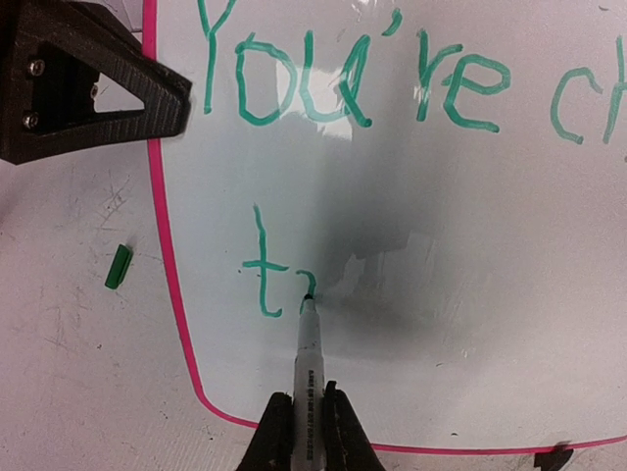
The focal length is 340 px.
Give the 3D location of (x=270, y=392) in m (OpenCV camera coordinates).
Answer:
(-0.019, 0.087, 0.173)

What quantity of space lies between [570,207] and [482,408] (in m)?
0.12

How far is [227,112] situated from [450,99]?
0.07 m

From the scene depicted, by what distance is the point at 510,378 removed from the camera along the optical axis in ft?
0.45

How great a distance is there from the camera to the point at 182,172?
124 millimetres

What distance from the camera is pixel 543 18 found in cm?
7.4

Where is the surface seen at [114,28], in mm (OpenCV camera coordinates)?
(-78, -84, 105)

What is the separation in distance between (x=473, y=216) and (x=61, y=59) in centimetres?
16.9

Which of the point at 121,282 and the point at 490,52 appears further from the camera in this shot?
the point at 121,282

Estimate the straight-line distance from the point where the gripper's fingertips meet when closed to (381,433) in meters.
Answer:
0.11

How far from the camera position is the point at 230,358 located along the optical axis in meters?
0.17

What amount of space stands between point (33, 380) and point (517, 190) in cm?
39.2

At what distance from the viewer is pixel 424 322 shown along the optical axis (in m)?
0.13

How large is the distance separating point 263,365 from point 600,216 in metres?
0.17

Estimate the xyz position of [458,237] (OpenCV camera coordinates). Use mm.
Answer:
(56, 1, 114)

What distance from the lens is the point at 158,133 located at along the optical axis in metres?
0.11

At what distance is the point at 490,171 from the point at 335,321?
0.284 ft

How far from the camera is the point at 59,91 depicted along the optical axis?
0.10 metres

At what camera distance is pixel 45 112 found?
102mm

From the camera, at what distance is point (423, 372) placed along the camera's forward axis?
0.15m

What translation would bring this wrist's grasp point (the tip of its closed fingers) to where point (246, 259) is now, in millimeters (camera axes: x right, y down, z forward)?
(-26, -41, 42)

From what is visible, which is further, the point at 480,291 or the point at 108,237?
the point at 108,237

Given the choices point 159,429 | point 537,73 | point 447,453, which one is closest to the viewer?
point 537,73

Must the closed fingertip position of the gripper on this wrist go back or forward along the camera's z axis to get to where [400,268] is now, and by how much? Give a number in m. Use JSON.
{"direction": "forward", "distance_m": 0.030}

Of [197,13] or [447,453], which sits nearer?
[197,13]

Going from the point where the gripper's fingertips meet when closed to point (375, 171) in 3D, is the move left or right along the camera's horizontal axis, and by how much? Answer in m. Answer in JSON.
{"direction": "right", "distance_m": 0.021}

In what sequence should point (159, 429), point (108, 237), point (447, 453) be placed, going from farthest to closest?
1. point (108, 237)
2. point (159, 429)
3. point (447, 453)
